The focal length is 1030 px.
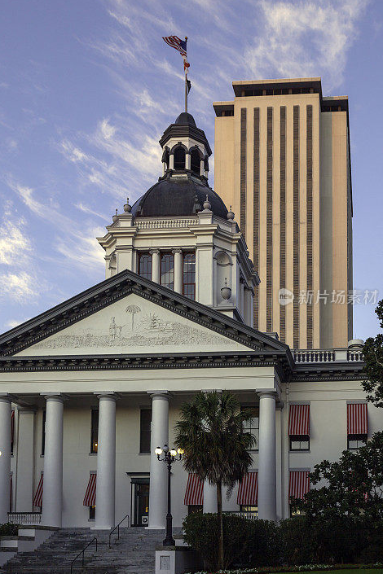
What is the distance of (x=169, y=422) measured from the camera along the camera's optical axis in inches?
2256

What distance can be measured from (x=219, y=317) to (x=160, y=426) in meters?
6.45

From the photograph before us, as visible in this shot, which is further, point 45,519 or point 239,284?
point 239,284

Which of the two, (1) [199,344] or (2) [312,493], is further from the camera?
(1) [199,344]

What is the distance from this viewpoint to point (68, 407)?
194ft

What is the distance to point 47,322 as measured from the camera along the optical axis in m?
55.2

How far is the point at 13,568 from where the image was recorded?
152 feet

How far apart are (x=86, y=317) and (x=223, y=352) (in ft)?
25.2

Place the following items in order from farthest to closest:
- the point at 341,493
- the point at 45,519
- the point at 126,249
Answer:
the point at 126,249 > the point at 45,519 > the point at 341,493

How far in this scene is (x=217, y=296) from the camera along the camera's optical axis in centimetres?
6525

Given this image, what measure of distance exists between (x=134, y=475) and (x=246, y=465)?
47.2 ft

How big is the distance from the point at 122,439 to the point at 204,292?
36.9 ft

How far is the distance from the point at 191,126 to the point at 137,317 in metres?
23.1

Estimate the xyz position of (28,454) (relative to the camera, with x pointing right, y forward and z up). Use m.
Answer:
(-9.23, 58.43, -9.53)

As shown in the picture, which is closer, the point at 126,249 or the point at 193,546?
the point at 193,546

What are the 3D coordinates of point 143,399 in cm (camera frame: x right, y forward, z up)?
(-270, 5835, -637)

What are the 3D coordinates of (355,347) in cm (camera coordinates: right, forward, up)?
(944, 5924, -347)

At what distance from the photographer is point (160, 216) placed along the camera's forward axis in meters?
67.9

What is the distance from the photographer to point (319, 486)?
2203 inches

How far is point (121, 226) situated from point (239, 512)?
22.0 meters

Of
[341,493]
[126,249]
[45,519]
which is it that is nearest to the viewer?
[341,493]

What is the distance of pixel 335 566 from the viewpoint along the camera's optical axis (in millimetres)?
41005

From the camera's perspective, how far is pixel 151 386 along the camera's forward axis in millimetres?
54669
